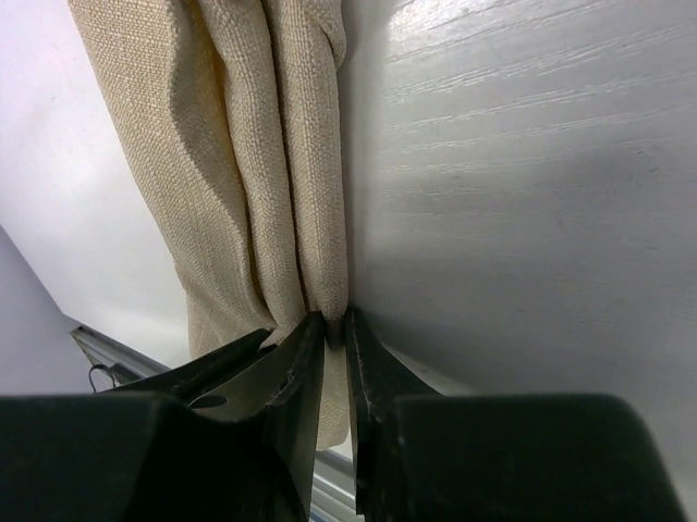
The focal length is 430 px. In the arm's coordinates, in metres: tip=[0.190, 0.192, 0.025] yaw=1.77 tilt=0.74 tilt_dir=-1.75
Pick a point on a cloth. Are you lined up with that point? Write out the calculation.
Cloth: at (219, 87)
Spot straight below the gripper: (335, 319)
Offset right in the image ≈ -0.033 m
Offset up in the image ≈ 0.074 m
Image right, in the arm's axes = (cos(yaw), sin(yaw)) = (cos(1.77), sin(1.77)) = (-0.198, 0.980)
Image up, in the arm's axes = (-sin(yaw), cos(yaw)) = (-0.980, -0.198)
Move = offset right * image right + offset up * image up = -0.033 * (-0.198, 0.980) + 0.074 * (-0.980, -0.198) = (-0.066, -0.047) m
Goal = tip + move = (0.190, 0.192) + (-0.066, -0.047) = (0.124, 0.145) m
Distance to move = sqrt((-0.066)^2 + (-0.047)^2) = 0.081 m
Lined up (within 0.02 m)? 0.081 >= 0.02, so no
